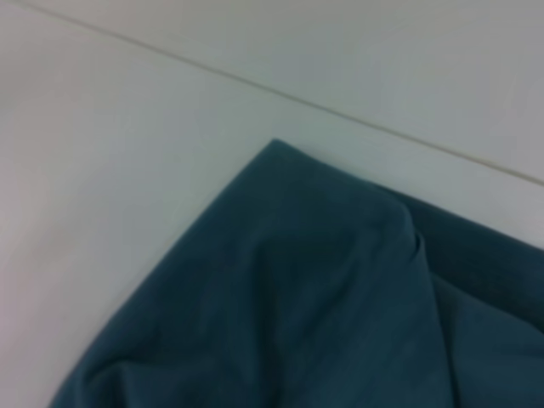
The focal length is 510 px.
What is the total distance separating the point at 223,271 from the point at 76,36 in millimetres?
318

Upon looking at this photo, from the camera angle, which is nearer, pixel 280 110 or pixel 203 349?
pixel 203 349

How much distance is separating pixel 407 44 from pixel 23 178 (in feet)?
1.040

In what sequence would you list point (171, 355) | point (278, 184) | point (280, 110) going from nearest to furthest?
point (171, 355) → point (278, 184) → point (280, 110)

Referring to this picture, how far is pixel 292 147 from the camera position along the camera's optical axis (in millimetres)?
346

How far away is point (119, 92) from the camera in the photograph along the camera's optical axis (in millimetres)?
436

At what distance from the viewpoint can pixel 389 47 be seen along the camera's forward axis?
1.355 ft

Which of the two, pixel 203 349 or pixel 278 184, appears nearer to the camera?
pixel 203 349

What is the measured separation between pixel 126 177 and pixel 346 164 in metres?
0.162

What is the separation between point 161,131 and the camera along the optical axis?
40.3cm

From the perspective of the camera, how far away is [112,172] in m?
0.388

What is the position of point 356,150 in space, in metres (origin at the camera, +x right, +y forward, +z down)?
(0.056, 0.363, -0.039)

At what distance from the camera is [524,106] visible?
0.360 meters

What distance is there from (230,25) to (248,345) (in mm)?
301

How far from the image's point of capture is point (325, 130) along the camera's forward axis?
37.8cm

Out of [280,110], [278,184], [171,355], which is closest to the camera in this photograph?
[171,355]

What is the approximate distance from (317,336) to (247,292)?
0.149 ft

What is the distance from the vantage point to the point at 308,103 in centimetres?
39.5

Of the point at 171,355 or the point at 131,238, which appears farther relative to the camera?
the point at 131,238

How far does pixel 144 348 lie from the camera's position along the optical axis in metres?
0.278

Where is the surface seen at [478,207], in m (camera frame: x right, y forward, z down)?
(0.126, 0.324, 0.001)

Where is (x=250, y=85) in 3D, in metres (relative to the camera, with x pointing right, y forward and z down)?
(-0.021, 0.415, -0.098)

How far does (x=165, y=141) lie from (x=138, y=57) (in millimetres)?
107
